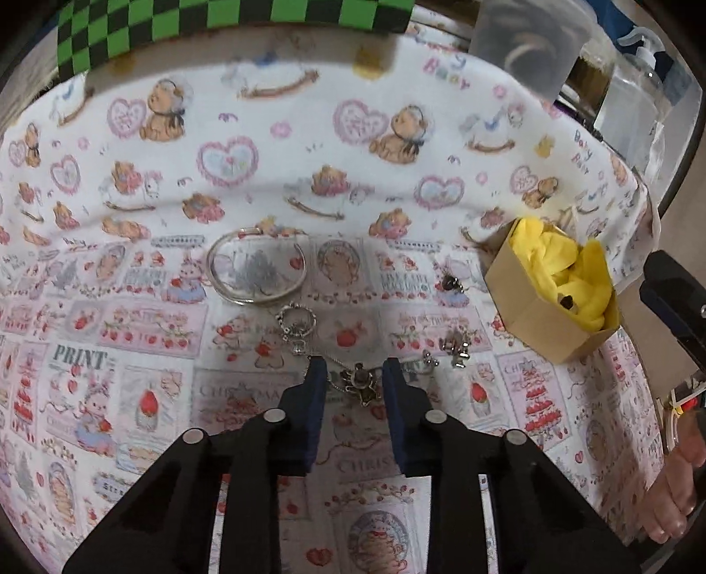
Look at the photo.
The octagonal cardboard box @ (536, 325) vs the dark stud @ (450, 283), which is nearer the lens? Answer in a sentence.
That's the octagonal cardboard box.
How far off is the dark bear pendant @ (360, 383) from whoever took this picture in metres? Answer in a sentence.
That's 0.132 m.
Estimate how far from the lens the spot at (497, 380) is. Give it in metres. Tell me briefly.
0.144 m or so.
